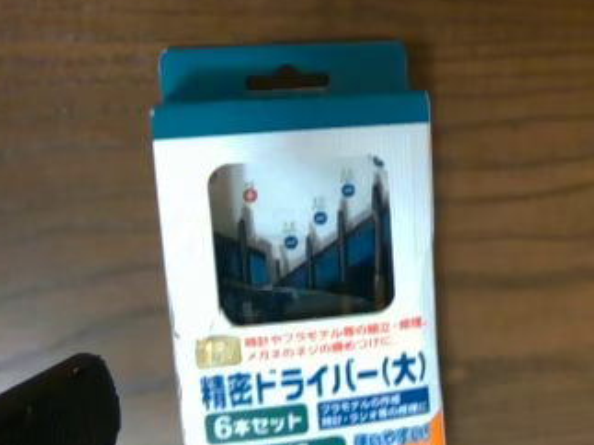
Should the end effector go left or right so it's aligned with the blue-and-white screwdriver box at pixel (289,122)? Left
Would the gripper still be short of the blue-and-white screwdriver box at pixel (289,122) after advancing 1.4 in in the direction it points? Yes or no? Yes
